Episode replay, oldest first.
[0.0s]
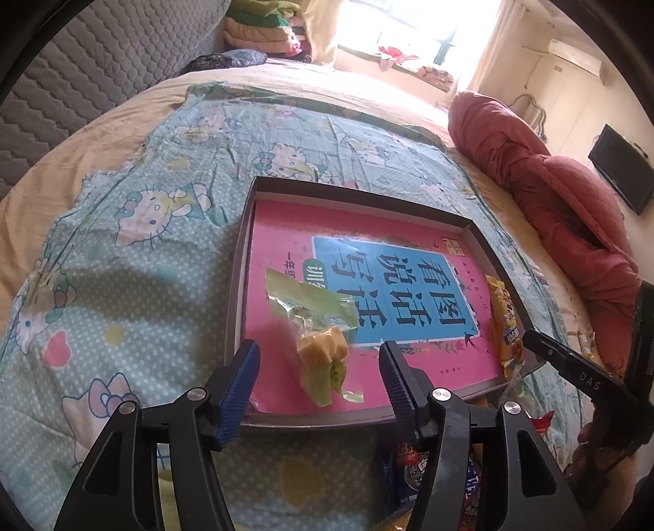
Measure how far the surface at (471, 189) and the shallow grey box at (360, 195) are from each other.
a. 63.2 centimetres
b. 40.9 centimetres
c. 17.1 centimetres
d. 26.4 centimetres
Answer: b
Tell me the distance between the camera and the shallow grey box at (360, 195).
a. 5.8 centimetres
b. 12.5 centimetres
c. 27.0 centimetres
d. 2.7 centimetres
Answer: c
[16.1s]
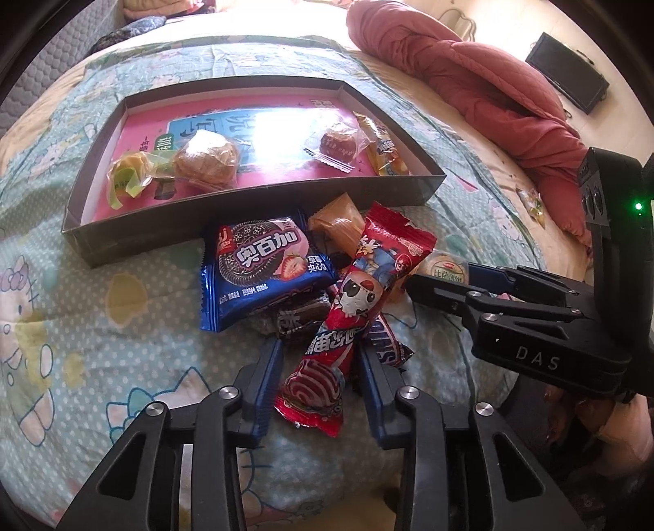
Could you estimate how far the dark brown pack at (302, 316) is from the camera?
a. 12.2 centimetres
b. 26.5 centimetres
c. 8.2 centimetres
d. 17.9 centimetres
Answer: a
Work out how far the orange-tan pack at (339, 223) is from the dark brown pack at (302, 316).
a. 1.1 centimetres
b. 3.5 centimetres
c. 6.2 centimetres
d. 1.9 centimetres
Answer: c
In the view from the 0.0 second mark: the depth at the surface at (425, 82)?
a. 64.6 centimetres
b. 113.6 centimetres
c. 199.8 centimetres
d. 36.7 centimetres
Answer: c
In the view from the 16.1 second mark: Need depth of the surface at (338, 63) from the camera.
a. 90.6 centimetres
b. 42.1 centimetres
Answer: b
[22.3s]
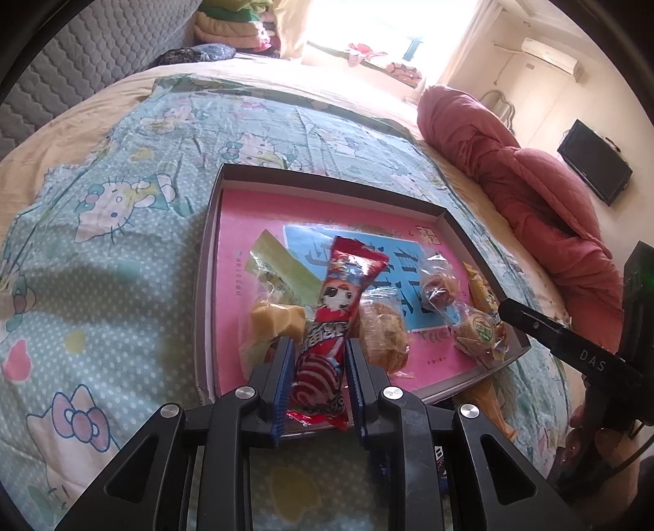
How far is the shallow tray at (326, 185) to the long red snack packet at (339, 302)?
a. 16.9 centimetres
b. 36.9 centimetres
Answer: a
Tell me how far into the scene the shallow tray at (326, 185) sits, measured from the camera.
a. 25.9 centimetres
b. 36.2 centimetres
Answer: a
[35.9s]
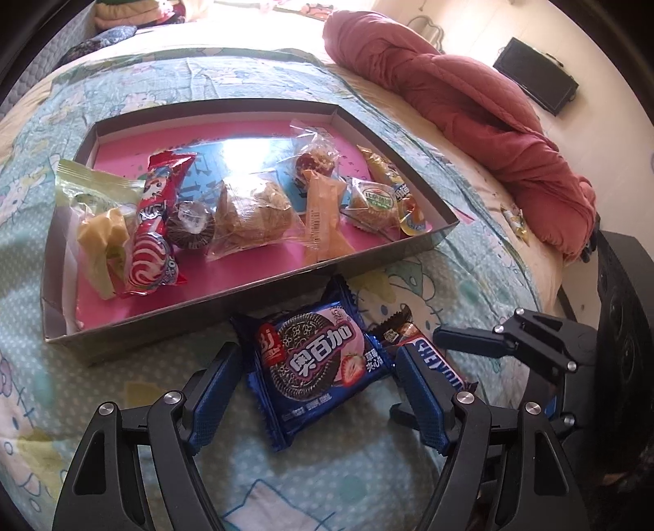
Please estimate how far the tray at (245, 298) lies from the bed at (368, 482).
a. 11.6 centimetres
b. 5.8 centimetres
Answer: a
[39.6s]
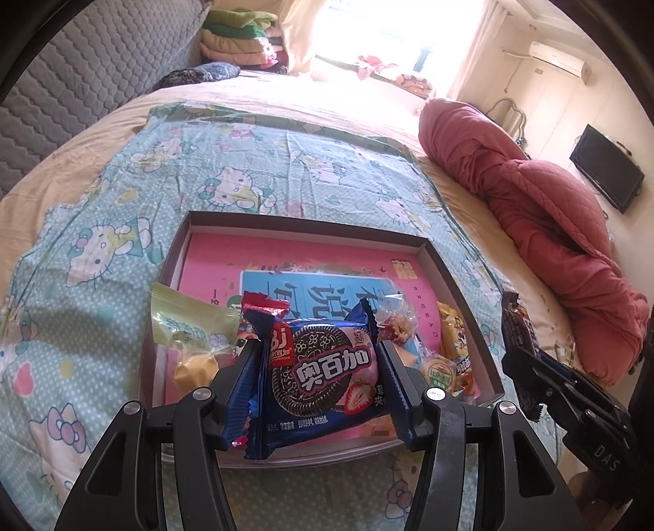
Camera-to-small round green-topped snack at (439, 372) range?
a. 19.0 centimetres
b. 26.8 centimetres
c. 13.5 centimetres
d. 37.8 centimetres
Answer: a
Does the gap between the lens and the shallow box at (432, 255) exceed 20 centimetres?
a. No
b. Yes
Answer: b
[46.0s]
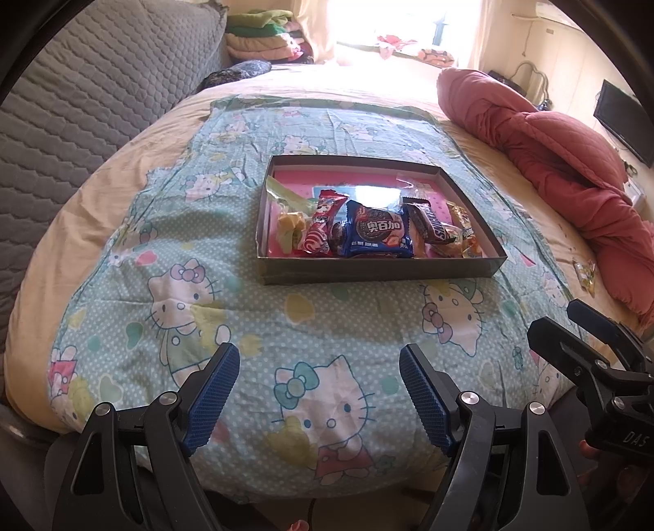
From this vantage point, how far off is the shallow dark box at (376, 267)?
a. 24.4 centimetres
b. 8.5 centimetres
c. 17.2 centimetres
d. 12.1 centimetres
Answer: a
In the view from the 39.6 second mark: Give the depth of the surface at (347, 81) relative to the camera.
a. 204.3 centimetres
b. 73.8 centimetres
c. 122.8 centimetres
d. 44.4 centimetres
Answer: a
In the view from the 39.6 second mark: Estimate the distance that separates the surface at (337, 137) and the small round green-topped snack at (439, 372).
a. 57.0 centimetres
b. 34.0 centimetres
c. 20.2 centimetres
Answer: a
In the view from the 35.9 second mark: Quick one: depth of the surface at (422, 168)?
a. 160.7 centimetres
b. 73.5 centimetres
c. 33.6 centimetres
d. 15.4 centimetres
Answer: c
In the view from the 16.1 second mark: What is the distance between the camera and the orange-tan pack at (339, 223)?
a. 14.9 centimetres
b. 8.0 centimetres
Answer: a
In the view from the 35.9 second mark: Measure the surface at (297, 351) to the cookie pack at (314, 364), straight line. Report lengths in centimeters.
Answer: 1.0 centimetres
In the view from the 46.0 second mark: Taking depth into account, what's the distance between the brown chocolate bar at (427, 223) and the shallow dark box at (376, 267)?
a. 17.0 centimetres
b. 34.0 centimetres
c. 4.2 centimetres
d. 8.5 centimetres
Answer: d
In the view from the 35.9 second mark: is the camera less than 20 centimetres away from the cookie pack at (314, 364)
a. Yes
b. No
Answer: a
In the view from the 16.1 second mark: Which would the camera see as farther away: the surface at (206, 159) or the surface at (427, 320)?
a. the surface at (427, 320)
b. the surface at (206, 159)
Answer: a
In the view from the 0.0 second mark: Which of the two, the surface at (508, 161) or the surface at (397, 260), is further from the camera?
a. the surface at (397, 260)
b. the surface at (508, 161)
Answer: b
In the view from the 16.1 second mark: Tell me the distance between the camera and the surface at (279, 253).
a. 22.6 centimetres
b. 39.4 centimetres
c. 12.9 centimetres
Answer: c
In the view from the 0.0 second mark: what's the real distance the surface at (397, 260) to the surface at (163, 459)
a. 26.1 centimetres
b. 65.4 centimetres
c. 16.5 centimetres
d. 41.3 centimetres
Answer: a
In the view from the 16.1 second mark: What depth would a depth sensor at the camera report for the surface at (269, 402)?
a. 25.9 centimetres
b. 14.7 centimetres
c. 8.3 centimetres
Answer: c
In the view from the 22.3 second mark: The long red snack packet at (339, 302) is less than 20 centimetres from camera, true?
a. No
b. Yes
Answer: b
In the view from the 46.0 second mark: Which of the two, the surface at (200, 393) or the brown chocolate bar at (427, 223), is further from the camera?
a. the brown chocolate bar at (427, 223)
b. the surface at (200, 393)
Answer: a
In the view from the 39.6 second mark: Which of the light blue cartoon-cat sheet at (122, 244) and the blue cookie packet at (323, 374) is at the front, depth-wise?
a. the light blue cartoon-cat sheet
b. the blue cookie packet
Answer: b
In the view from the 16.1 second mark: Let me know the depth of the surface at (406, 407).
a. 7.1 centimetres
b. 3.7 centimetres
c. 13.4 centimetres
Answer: a
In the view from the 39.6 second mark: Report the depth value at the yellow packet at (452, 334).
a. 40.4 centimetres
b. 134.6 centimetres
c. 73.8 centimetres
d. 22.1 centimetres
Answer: d
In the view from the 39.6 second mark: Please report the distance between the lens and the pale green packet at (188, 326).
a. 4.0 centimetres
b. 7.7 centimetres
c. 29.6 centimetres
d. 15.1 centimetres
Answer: d
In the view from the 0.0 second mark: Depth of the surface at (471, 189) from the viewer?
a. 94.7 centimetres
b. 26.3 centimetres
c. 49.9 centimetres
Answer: c
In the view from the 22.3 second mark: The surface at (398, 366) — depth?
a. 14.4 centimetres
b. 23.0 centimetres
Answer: a
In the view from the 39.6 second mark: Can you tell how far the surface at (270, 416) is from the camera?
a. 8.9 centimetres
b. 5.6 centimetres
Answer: a
